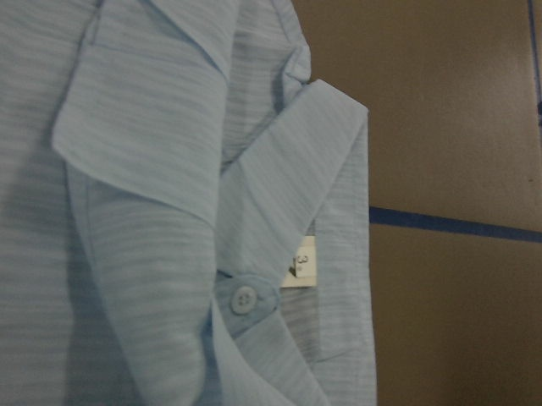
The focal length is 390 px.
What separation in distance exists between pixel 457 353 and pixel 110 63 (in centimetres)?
26.6

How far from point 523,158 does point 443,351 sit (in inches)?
8.16

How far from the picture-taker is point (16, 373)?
0.406 ft

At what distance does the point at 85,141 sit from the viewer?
140 mm

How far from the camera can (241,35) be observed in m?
0.198

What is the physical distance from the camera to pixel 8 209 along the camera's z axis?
0.423ft

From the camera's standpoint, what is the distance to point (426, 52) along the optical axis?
0.290m

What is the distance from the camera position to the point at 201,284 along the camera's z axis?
5.73 inches

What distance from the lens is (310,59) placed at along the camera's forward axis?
0.224 m

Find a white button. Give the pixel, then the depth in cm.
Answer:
[244,299], 17.2 cm

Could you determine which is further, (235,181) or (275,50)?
(275,50)

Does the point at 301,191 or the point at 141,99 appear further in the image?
the point at 301,191

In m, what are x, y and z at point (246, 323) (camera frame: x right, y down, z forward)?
(-0.011, 0.054, 0.172)

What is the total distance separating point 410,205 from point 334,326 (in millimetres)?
101

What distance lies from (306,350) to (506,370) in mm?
198

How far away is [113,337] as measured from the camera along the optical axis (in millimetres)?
141

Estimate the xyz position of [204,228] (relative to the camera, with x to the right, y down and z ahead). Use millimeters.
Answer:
(-26, 10, 151)

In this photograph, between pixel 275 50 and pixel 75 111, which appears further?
pixel 275 50

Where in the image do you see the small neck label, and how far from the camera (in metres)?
[304,269], 0.195 metres
